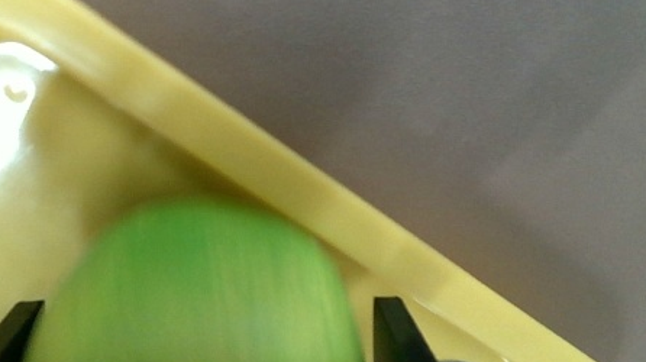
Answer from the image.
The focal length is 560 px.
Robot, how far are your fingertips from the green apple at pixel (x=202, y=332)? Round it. 0.06 m.
